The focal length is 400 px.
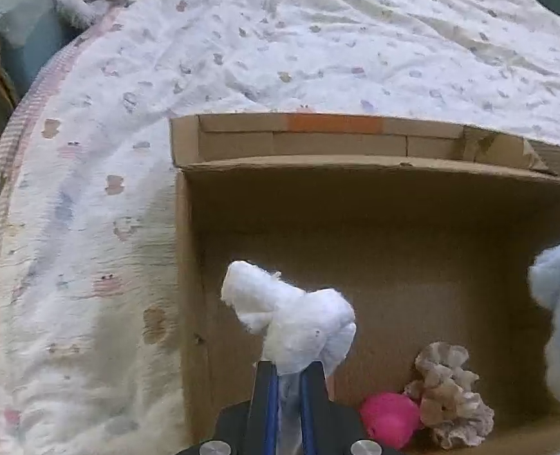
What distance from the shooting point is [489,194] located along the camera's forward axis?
0.829ft

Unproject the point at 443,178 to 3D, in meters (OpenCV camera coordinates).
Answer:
(0.100, -0.032, 0.228)

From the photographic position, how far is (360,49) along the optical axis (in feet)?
2.115

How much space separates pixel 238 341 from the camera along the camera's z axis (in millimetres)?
272

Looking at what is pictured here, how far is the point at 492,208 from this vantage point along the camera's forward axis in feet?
0.909

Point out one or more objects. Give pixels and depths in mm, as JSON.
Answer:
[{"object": "white cotton wad", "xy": [292, 315], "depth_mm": 114}, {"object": "beige frilly scrunchie", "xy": [450, 397], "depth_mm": 242}, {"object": "pink ball", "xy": [389, 425], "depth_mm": 228}, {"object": "white printed quilt", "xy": [356, 22], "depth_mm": 728}, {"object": "open cardboard box", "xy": [189, 294], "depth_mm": 198}]

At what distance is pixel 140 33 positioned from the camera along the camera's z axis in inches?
21.27

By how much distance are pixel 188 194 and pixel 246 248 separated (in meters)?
0.094

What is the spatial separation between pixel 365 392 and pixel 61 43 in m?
0.615

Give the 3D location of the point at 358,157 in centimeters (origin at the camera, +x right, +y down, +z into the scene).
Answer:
(4.4, -3.9, 21.6)

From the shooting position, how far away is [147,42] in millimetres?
553

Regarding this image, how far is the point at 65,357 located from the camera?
25.9cm

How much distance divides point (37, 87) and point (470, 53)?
0.791 metres

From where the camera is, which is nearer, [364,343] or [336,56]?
[364,343]

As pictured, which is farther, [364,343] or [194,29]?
[194,29]

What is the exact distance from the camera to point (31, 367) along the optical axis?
0.807 feet

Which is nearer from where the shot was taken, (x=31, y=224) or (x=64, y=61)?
(x=31, y=224)

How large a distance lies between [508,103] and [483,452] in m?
0.601
